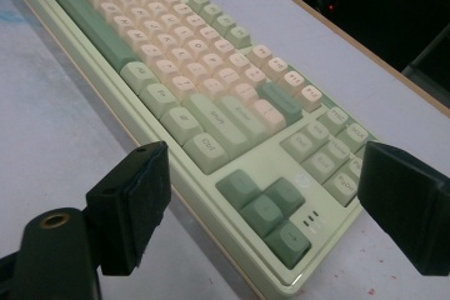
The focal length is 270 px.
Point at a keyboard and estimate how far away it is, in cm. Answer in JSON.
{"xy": [200, 90], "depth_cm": 18.8}
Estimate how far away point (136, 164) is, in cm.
7.8
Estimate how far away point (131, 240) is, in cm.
6.8
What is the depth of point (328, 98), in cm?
23.2
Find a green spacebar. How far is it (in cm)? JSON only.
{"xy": [114, 48], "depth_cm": 18.2}
